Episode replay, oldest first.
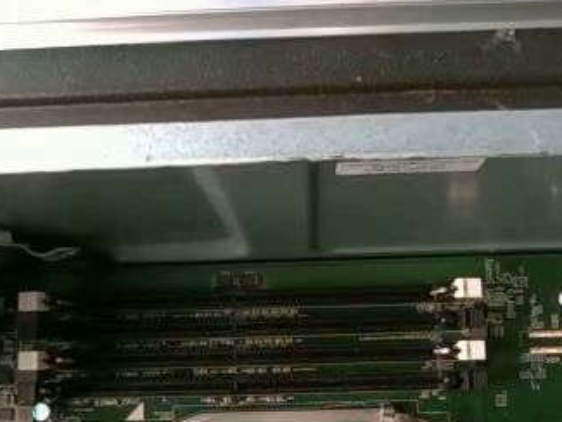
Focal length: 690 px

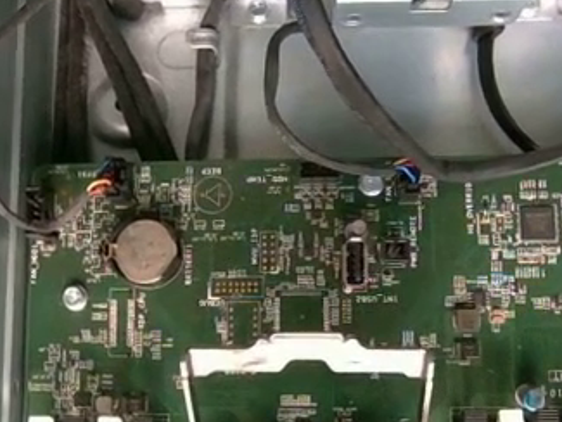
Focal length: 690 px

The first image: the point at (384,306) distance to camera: 24 centimeters
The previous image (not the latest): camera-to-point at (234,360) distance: 24 centimeters
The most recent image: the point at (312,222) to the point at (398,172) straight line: 4 centimeters
